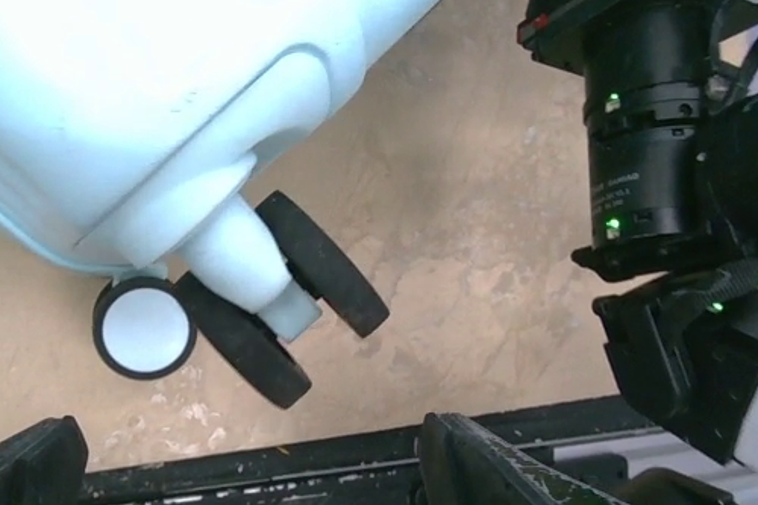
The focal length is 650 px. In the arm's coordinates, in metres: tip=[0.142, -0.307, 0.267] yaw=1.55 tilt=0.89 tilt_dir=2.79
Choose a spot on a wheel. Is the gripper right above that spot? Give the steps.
Wheel: pixel (320, 267)
Spot straight below the gripper: (119, 364)
Error right in the picture ~ 0.031 m
Error up in the picture ~ 0.041 m
Picture right, in the arm's axes = (cos(yaw), sin(yaw)) = (cos(1.55), sin(1.55)) = (0.021, 1.000)
Picture up, in the arm's axes = (-sin(yaw), cos(yaw)) = (-1.000, 0.021)
Move = error right * picture right + error up * picture up = 0.031 * (0.021, 1.000) + 0.041 * (-1.000, 0.021) = (-0.040, 0.032) m
New position = tip + move = (0.142, -0.307) + (-0.040, 0.032) = (0.102, -0.275) m
Length of the move = sqrt((-0.040)**2 + 0.032**2) = 0.051 m
Lined up (within 0.02 m)? 0.051 >= 0.02, so no
